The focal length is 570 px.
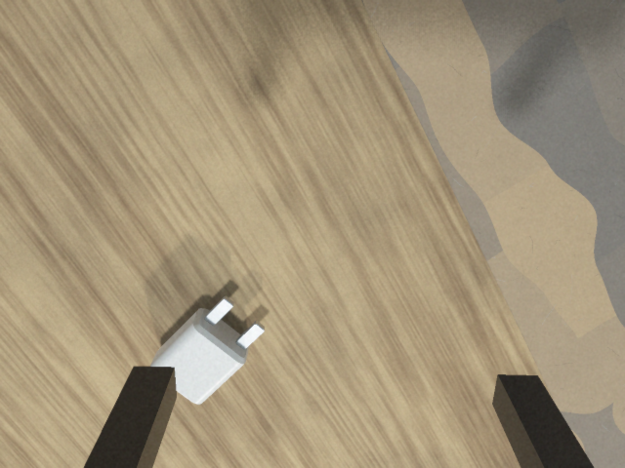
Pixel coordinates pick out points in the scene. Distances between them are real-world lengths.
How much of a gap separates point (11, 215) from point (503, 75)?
0.850 ft

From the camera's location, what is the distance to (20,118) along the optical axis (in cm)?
28.0

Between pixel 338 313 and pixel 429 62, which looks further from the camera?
pixel 338 313

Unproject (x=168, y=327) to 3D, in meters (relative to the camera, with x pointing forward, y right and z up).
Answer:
(0.323, -0.082, -0.053)

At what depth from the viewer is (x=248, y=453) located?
0.357 meters

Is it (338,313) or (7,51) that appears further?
(338,313)

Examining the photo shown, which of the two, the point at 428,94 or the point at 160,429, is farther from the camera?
the point at 428,94

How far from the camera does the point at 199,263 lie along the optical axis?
1.008 feet

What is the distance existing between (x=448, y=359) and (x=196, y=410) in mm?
154

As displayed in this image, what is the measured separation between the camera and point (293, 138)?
11.00 inches

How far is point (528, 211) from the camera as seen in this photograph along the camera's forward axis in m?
0.290

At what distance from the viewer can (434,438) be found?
13.70 inches

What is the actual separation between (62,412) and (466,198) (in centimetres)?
27.2

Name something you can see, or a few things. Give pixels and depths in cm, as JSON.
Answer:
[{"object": "plug", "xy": [206, 351], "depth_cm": 30.2}]

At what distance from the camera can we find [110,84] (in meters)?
0.272

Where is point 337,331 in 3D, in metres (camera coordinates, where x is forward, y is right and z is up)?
(0.321, 0.014, -0.055)

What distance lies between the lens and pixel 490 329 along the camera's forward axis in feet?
1.041

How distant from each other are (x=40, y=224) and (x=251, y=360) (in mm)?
137
